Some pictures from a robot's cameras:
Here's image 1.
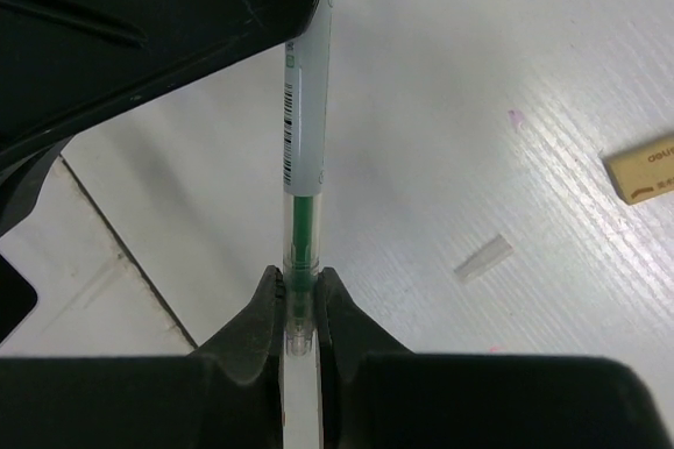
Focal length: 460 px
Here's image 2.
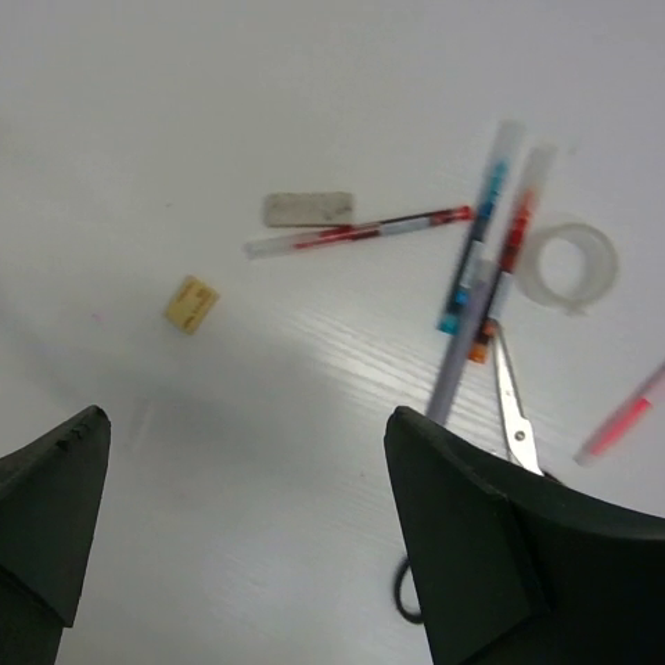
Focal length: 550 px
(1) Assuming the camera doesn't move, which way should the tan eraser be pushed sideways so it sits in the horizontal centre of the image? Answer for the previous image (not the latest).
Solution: left
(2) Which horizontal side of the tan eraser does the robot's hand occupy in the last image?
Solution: right
